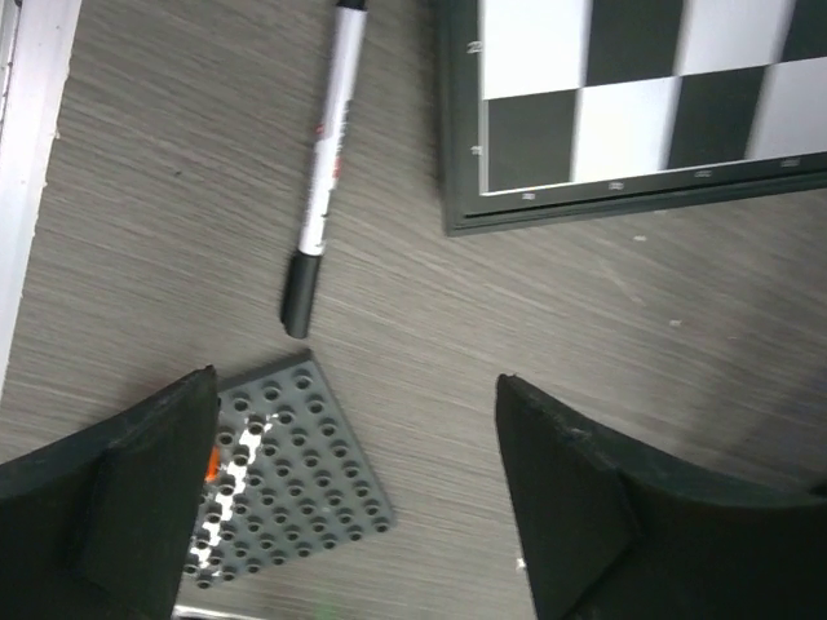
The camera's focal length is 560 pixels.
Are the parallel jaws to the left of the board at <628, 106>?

yes

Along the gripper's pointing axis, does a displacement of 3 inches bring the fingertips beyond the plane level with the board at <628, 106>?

no

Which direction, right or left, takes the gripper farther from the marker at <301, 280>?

right

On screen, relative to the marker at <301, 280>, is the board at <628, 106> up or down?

up

